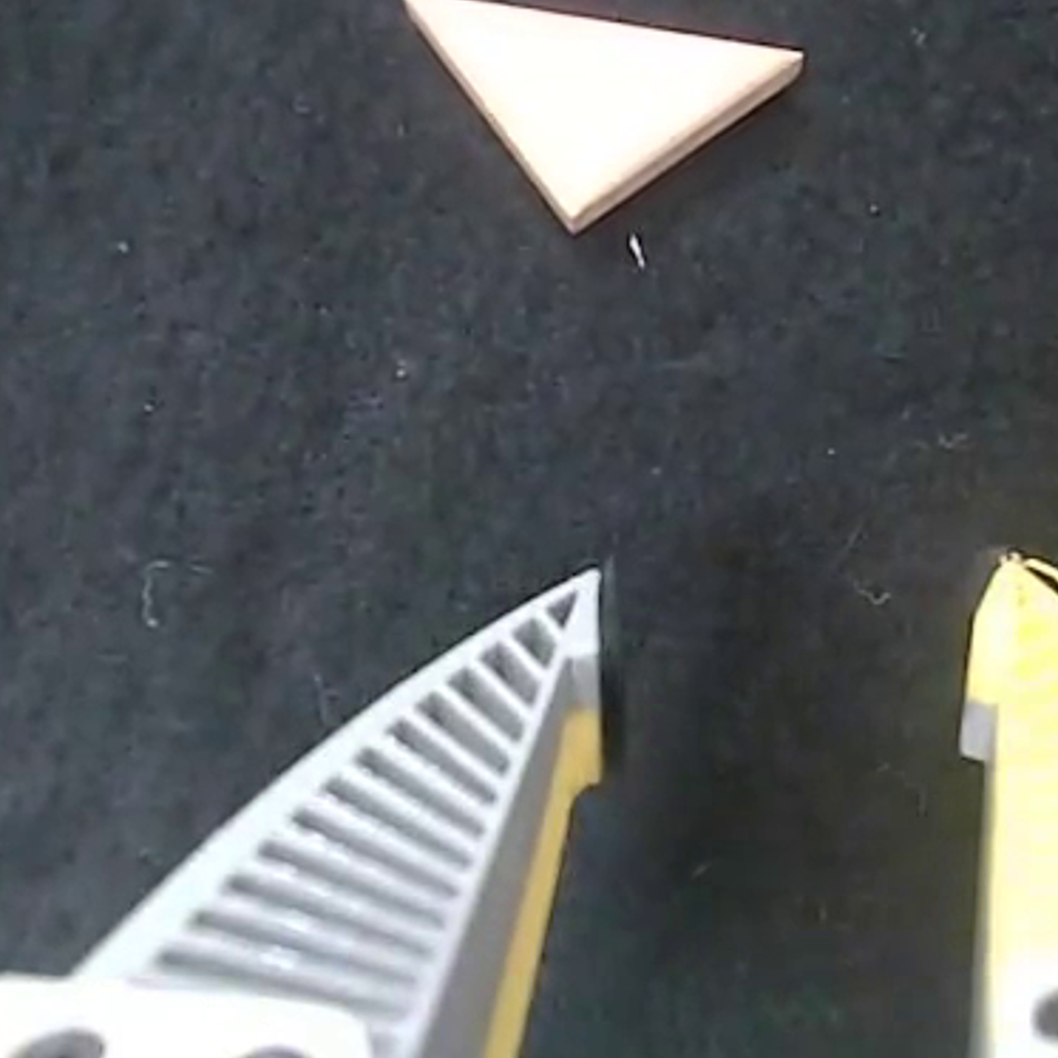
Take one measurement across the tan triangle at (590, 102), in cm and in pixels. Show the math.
Actual size ≈ 2.7 cm
Endpoints: (570, 230), (604, 20)
Apparent size = sqrt((604 - 570)^2 + (230 - 20)^2) = 213 px
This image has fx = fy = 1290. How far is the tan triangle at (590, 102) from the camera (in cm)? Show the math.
Depth = focal length * actual size / apparent size = 1290 * 2.7 / 213 = 16.4 cm
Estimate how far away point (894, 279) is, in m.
0.161
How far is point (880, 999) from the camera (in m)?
0.148
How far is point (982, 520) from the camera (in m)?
0.157
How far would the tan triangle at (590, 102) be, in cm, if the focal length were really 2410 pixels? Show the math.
Depth = focal length * actual size / apparent size = 2410 * 2.7 / 213 = 30.5 cm
